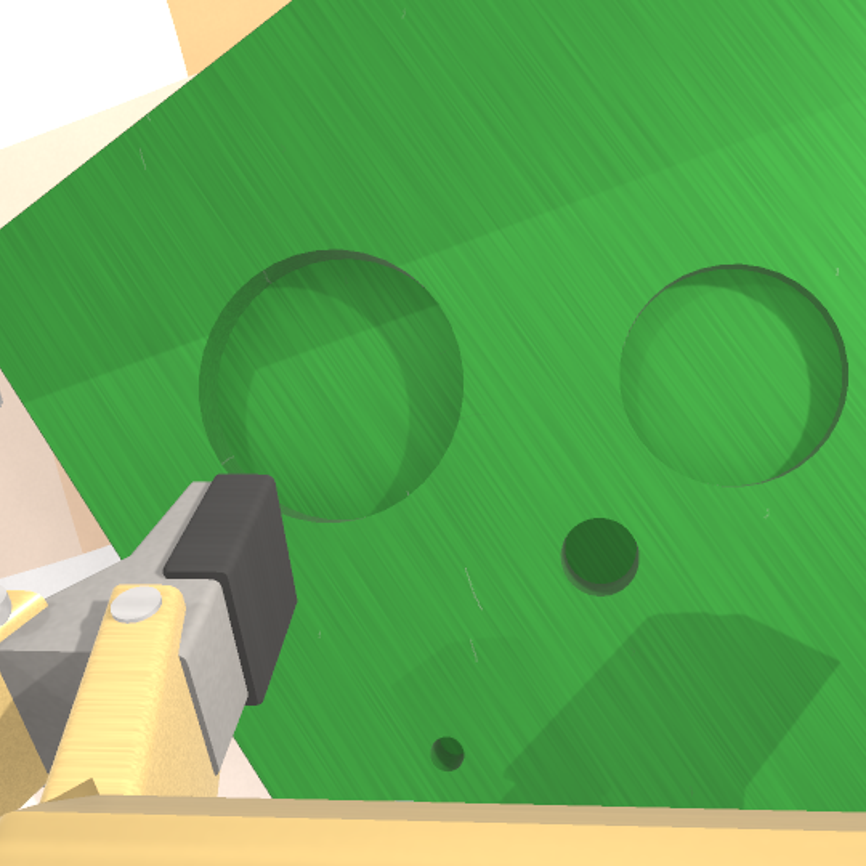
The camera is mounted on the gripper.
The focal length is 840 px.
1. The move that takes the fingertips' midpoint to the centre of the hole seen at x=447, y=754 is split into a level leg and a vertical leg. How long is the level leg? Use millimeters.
42 millimeters.
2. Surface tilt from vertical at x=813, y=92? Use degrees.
90°.
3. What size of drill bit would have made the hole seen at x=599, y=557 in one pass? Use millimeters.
12 millimeters.
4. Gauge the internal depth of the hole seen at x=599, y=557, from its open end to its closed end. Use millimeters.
13 millimeters.
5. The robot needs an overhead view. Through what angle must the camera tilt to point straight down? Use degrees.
12°.
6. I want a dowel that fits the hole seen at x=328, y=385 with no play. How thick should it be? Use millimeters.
43 millimeters.
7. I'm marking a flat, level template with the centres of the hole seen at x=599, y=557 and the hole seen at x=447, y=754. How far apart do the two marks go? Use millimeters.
38 millimeters.
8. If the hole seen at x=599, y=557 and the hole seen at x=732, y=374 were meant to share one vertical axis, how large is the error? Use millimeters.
34 millimeters.
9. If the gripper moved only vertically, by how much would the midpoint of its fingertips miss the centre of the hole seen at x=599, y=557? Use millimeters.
4 millimeters.
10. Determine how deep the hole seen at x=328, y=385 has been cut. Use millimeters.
6 millimeters.
